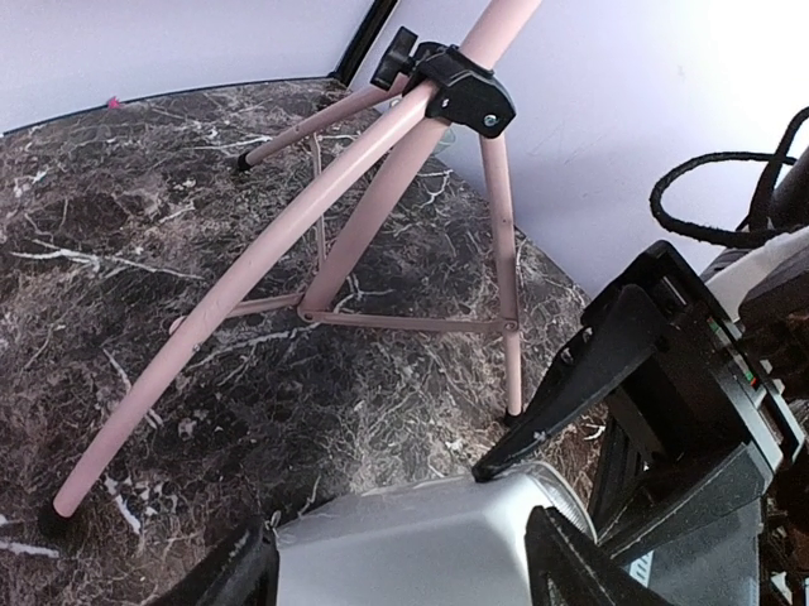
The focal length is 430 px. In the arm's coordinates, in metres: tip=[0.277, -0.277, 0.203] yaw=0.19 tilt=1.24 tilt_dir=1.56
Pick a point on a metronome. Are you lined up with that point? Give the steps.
Metronome: pixel (419, 530)
Spot straight below the gripper: (320, 565)
Error right in the image ≈ 0.016 m
Error up in the image ≈ 0.007 m
Image right, in the arm's axes = (cos(yaw), sin(yaw)) = (cos(0.19), sin(0.19)) = (0.982, 0.189)
Image up, in the arm's axes = (-sin(yaw), cos(yaw)) = (-0.189, 0.982)
Move = error right × image right + error up × image up = 0.016 × (0.982, 0.189) + 0.007 × (-0.189, 0.982) = (0.014, 0.010) m
New position = tip + move = (0.277, -0.277) + (0.014, 0.010) = (0.291, -0.267) m
Length of the move = √(0.014² + 0.010²) = 0.017 m
Lined up (within 0.02 m)? 0.017 < 0.02, so yes
